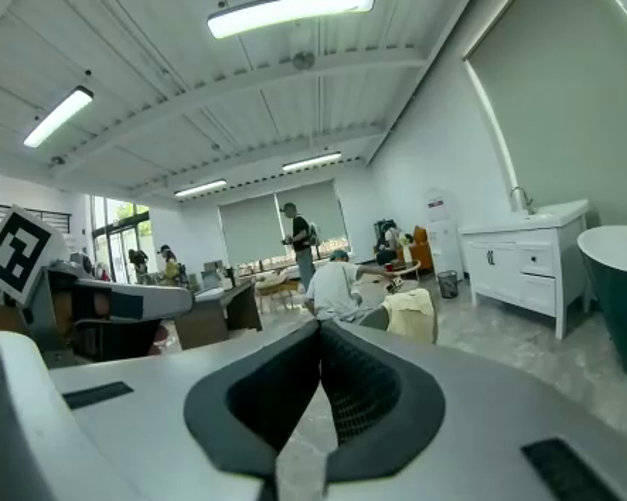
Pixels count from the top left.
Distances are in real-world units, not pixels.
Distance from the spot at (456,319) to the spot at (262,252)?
390.5 cm

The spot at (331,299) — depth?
191.9 cm

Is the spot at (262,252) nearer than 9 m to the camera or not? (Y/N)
Y

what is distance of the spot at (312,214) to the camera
464.2 cm

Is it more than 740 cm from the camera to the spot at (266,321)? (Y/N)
N

